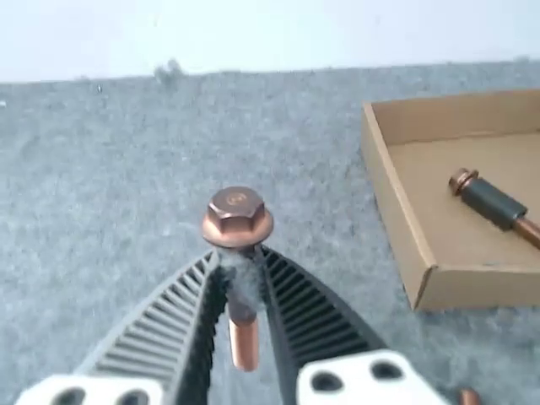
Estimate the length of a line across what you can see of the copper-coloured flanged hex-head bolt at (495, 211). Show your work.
Actual size ~ 1.9 cm
Edge pixels: (489, 220), (508, 195)
Apparent size = sqrt((508 - 489)**2 + (220 - 195)**2) = 31 px
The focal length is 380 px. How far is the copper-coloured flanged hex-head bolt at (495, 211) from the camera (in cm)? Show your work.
Depth = focal length * actual size / apparent size = 380 * 1.9 / 31 = 23.3 cm
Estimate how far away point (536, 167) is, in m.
0.276
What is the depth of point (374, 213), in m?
0.255
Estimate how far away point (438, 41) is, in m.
0.394
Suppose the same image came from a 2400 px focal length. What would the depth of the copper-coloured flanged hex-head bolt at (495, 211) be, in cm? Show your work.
Depth = focal length * actual size / apparent size = 2400 * 1.9 / 31 = 147.1 cm
